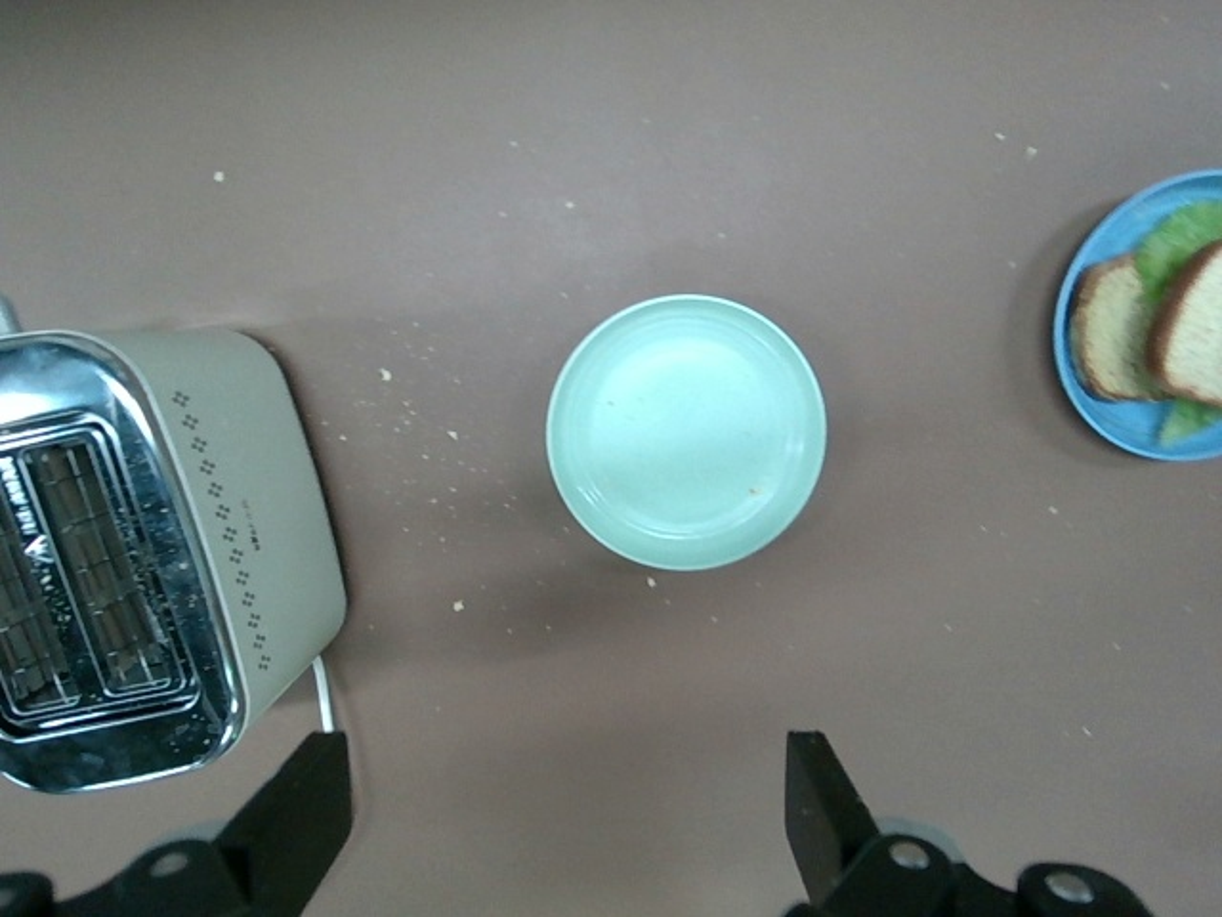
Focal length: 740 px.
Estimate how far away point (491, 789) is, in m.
0.608
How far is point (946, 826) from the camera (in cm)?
61.2
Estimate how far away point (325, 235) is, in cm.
52.5
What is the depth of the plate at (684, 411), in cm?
52.9
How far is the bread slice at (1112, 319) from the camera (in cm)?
52.6
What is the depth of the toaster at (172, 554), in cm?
42.3
